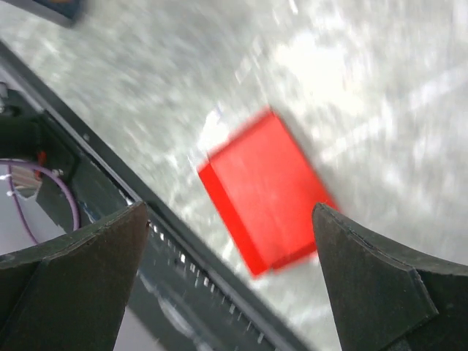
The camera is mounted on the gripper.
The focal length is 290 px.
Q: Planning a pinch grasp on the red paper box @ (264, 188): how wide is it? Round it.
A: Close to 10cm.
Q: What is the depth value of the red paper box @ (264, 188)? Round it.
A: I'd say 27cm.
